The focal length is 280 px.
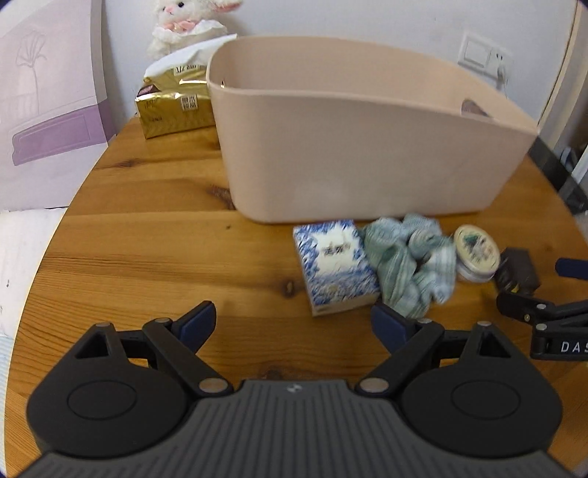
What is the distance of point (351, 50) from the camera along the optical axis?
27.5cm

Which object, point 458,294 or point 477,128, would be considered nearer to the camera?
point 477,128

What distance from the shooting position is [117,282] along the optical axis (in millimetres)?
188

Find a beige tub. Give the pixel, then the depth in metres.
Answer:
(367, 146), 0.159 metres

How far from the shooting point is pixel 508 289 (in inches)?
7.09

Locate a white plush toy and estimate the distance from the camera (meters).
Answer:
(183, 26), 0.320 meters

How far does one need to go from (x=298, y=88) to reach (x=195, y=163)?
15.8cm

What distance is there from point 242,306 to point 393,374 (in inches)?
5.41

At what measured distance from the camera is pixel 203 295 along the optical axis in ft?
0.619

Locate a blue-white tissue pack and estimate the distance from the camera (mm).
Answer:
(336, 266), 181 mm

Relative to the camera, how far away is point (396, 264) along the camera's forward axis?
6.63 inches

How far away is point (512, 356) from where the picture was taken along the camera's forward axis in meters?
0.061

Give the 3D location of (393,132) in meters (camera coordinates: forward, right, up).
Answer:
(0.150, 0.059, 0.065)

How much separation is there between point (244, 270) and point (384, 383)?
0.515 feet

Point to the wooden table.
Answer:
[146, 239]

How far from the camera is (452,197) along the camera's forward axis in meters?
0.216

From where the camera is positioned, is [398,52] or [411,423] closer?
[411,423]

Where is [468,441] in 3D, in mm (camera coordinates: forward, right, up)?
(35, 35, -40)

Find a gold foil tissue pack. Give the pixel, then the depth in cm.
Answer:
[176, 107], 29.4 cm

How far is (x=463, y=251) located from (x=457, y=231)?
0.072 ft

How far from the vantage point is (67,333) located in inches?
6.03

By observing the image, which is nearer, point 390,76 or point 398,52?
point 398,52

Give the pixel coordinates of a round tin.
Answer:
[477, 253]
